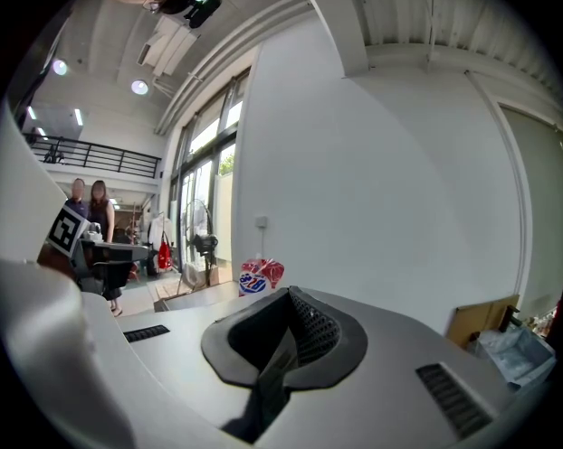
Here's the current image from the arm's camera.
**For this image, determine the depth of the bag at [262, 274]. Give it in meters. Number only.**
0.490

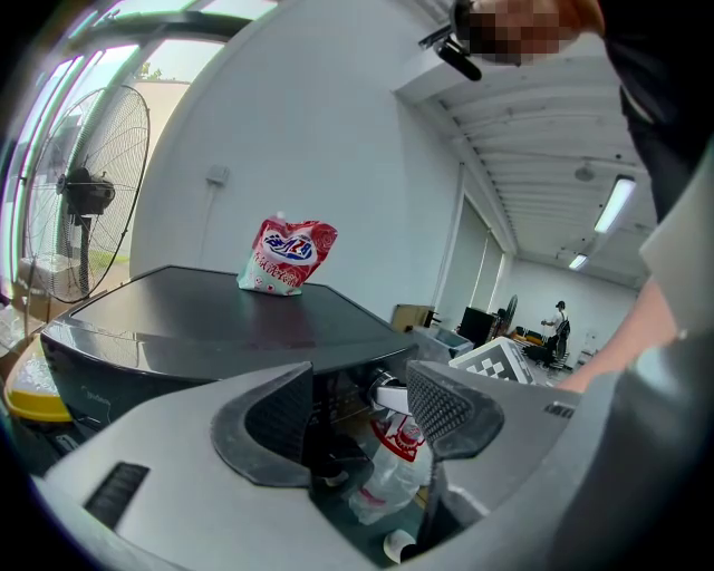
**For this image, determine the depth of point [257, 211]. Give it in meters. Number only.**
0.700

